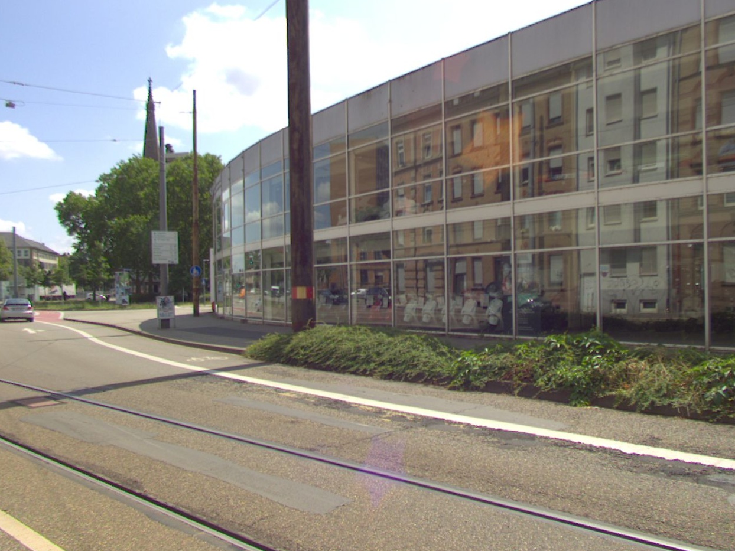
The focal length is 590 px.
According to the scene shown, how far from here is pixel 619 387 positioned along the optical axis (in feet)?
23.9

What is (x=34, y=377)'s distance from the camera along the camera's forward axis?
1040cm

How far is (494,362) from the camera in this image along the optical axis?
8.57m

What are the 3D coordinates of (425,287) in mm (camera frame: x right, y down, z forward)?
(4174, 835, 42826)

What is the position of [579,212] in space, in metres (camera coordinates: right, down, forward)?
(4.79, -1.37, 13.30)

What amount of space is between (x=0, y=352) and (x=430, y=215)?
38.7 feet

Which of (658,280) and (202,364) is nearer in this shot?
(202,364)

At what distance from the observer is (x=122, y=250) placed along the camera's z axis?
242ft

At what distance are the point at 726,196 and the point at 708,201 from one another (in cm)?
70

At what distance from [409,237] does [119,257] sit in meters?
66.7

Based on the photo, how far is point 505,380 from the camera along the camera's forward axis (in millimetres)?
8242

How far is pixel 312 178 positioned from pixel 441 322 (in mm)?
10013

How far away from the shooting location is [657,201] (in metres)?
11.4

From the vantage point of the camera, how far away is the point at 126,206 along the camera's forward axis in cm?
7810

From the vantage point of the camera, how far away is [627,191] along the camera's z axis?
11794mm

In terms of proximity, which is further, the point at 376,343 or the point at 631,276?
the point at 631,276

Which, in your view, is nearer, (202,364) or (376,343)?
(376,343)

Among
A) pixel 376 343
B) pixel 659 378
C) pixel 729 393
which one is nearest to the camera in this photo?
pixel 729 393

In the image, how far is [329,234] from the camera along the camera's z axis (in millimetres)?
19011

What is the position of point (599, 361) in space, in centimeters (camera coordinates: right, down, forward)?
(298, 107, 753)

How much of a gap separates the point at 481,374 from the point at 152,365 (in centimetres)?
727

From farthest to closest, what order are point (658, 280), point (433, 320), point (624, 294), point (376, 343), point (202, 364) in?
point (658, 280)
point (624, 294)
point (433, 320)
point (202, 364)
point (376, 343)

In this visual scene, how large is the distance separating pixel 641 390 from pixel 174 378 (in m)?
7.24
